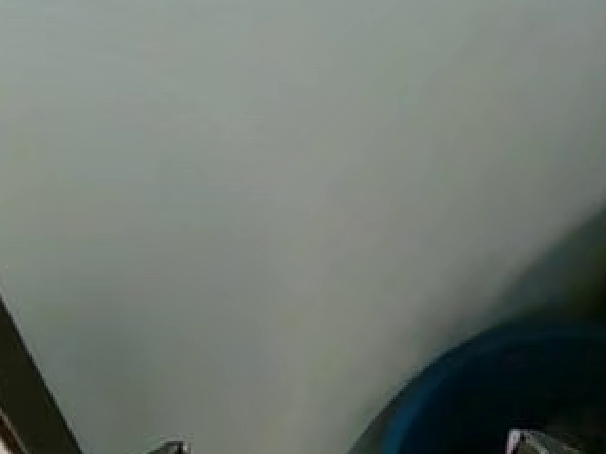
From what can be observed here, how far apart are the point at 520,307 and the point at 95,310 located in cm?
37.5

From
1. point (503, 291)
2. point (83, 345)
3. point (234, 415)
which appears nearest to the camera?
point (83, 345)

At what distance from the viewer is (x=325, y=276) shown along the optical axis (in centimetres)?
47.8

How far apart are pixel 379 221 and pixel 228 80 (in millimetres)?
157

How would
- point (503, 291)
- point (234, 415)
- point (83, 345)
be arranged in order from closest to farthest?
point (83, 345), point (234, 415), point (503, 291)

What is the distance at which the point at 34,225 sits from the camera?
334 millimetres

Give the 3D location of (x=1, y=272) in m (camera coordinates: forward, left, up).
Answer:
(0.339, 0.119, -0.018)

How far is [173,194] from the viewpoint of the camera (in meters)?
0.37

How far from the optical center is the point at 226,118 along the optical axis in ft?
1.18

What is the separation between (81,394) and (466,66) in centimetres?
24.7

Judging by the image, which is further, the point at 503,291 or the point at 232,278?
the point at 503,291

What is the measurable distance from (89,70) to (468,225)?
29.3 cm

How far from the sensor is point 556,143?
53.4 cm

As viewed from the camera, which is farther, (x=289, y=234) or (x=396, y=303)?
(x=396, y=303)

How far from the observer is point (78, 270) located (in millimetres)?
363

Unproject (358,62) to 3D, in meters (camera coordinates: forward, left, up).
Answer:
(0.386, -0.024, 0.070)

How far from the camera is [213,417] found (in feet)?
1.65

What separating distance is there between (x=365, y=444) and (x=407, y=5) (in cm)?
37.9

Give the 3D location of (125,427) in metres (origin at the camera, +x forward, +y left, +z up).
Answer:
(0.457, 0.096, -0.109)

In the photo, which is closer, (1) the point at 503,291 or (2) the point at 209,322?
(2) the point at 209,322

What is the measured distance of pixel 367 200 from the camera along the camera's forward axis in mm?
456

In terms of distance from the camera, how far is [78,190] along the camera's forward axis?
337mm

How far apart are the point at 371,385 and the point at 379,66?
0.27 meters
